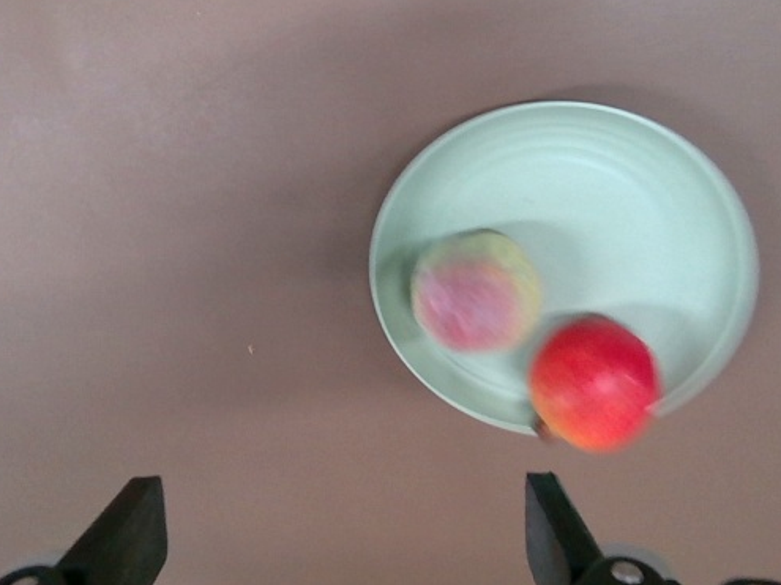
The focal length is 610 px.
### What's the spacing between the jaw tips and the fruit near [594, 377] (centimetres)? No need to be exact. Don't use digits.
Twenty-three centimetres.

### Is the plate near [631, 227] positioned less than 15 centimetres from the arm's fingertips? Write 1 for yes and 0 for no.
0

